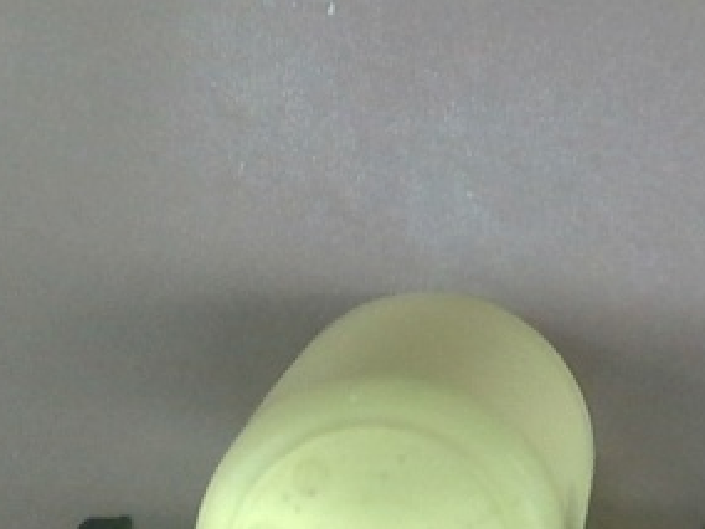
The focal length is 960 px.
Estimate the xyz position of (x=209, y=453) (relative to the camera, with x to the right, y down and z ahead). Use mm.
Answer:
(-32, 43, 233)

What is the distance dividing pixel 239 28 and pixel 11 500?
0.123 m

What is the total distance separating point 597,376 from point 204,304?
3.65 inches

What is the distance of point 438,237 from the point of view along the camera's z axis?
0.734ft

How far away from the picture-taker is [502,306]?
0.221 meters

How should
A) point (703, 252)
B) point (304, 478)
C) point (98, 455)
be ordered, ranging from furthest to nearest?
point (98, 455)
point (703, 252)
point (304, 478)

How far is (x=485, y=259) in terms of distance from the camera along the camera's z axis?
0.222m

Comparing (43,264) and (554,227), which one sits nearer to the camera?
(554,227)

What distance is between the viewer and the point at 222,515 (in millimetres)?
148

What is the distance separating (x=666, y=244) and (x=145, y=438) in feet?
0.424

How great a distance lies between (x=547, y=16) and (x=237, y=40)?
7.4 cm

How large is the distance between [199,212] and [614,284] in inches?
3.87

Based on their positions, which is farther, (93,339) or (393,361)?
(93,339)

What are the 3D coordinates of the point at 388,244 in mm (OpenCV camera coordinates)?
(9, -5, 226)

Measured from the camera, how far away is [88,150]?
23.7 cm

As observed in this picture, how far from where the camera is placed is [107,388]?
0.777 ft

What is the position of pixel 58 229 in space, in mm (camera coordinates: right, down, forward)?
(-69, -9, 239)

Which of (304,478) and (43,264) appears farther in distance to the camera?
(43,264)

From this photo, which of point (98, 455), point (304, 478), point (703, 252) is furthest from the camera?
point (98, 455)

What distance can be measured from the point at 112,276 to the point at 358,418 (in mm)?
111

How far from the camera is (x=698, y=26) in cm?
21.3

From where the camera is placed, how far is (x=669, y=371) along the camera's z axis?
8.46 inches

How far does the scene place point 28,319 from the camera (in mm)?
240
